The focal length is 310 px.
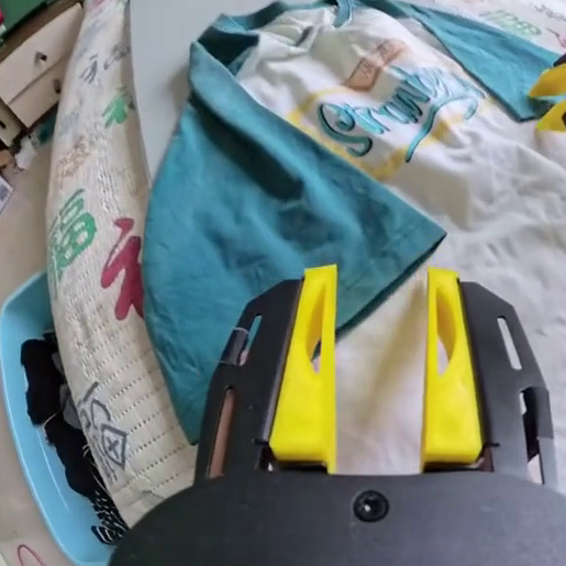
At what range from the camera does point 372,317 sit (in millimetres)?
184

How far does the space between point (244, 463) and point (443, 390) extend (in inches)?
2.00

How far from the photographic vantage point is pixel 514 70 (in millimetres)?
239

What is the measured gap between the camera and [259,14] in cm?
34.4

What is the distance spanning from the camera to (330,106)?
252 millimetres

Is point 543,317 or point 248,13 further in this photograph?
point 248,13

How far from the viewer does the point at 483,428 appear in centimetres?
5.6

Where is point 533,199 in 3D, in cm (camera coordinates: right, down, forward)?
(19.2, -6.6, 18.0)

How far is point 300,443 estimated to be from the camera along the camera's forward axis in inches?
2.62

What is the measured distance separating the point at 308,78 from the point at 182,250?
211 mm

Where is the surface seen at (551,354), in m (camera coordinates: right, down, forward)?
(0.167, 0.051, 0.144)

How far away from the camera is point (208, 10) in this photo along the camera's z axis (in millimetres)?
419

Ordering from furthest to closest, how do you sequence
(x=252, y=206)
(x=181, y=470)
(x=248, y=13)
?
(x=248, y=13)
(x=252, y=206)
(x=181, y=470)

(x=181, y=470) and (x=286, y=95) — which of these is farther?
(x=286, y=95)

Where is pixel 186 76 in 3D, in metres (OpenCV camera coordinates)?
(-0.136, -0.245, 0.331)

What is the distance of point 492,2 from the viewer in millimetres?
339

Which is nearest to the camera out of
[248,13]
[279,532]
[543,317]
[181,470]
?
[279,532]

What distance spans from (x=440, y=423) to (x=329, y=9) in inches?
19.50

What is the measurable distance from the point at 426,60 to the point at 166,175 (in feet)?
0.948

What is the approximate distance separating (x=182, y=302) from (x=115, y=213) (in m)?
0.151

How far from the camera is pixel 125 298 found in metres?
0.254

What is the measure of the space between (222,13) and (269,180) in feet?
1.177
